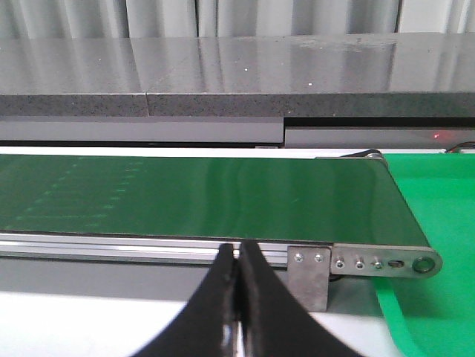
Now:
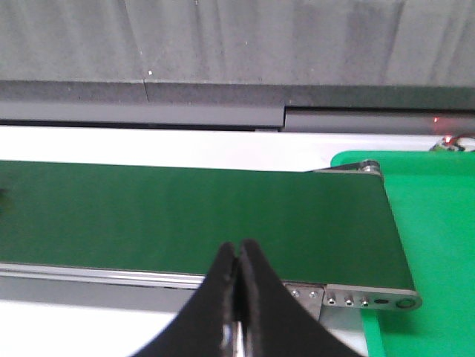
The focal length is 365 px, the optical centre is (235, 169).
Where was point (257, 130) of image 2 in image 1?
[257, 147]
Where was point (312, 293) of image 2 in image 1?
[318, 256]
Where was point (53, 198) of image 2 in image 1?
[43, 181]
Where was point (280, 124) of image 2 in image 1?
[280, 140]
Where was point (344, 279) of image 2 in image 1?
[353, 240]
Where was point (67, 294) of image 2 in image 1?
[47, 282]
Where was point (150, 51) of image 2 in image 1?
[153, 75]
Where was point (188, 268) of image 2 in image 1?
[182, 233]
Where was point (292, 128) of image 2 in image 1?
[292, 144]
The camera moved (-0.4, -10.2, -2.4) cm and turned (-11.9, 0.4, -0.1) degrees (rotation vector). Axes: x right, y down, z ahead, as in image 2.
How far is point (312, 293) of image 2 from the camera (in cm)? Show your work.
Same point in image 1: (318, 256)
Lens distortion: small
With the camera's turn undone = (318, 256) rotated by (11.9, -0.4, 0.1) degrees = (313, 179)
Shift in y = 179 - 293 = -114 px
Pixels from centre = 179 - 169 = 10 px
Depth = (focal length × move down - pixels from centre × move ahead) / shift = (365 × (-10.2) - 10 × (-2.4)) / (-114) = (-3723 - (-24)) / (-114) = -3699 / (-114) = 32.4 cm
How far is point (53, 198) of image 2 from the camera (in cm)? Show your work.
Same point in image 1: (43, 181)
Lens distortion: small
With the camera's turn undone = (43, 181) rotated by (11.9, -0.4, 0.1) degrees = (37, 104)
Shift in y = 104 - 198 = -94 px
Pixels from centre = 104 - 169 = -65 px
Depth = (focal length × move down - pixels from centre × move ahead) / shift = (365 × (-10.2) - (-65) × (-2.4)) / (-94) = (-3723 - 156) / (-94) = -3879 / (-94) = 41.3 cm
